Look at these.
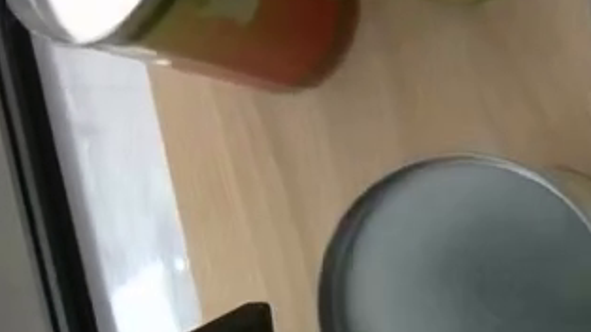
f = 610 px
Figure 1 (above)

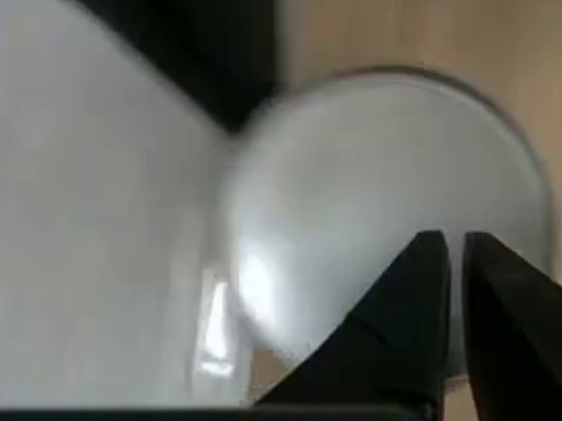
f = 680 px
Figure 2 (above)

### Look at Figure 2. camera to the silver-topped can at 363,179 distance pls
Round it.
14 cm

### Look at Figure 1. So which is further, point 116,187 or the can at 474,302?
Point 116,187

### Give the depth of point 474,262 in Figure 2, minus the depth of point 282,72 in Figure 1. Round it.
-14 cm

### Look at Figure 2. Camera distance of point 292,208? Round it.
14 cm

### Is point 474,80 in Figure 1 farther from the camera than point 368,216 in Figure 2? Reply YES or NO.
YES

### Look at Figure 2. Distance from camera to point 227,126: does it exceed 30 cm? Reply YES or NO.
NO

